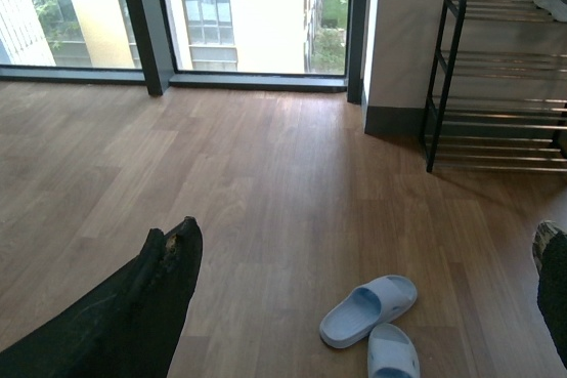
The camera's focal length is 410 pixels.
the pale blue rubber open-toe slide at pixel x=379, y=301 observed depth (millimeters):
793
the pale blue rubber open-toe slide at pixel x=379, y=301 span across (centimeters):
7.8
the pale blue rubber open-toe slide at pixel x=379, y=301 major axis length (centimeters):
21.6
